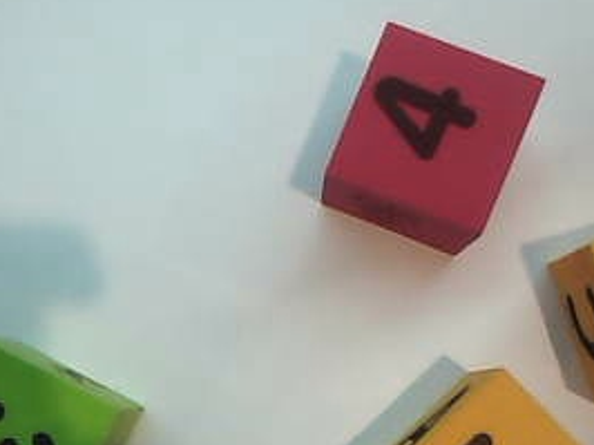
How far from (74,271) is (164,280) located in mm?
32

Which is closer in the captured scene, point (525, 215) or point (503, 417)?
point (503, 417)

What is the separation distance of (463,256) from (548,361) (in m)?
0.046

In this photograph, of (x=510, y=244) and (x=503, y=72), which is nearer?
(x=503, y=72)

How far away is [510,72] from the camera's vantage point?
313mm

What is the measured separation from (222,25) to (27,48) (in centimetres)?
7.1

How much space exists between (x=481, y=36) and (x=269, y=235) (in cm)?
10.2

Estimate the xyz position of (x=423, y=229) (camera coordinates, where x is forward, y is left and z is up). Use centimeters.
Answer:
(33.3, -4.1, -0.2)

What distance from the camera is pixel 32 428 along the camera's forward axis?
0.295 meters

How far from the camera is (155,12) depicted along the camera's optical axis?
36.9 cm

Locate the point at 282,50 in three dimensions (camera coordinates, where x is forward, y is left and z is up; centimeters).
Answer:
(36.7, 0.5, 6.1)

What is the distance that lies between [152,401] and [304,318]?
60 millimetres

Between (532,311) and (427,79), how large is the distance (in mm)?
93

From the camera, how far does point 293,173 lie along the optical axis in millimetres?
360

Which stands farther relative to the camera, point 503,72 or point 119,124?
point 119,124

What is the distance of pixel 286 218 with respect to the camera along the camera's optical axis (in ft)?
1.172

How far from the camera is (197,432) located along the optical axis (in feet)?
1.131

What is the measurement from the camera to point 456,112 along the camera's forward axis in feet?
1.021

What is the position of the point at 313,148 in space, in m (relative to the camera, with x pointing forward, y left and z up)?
(0.361, -0.006, 0.026)

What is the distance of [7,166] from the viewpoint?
360 mm

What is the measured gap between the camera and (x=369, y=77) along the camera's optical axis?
31.3 centimetres
